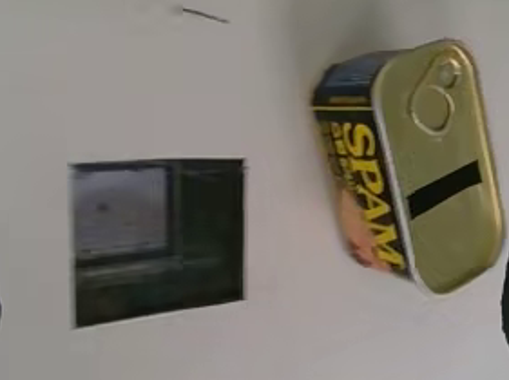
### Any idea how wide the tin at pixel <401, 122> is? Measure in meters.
Approximately 0.065 m

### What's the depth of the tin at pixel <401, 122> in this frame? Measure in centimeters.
Approximately 26.6 cm

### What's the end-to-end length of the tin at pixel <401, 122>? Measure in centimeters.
Approximately 9.7 cm

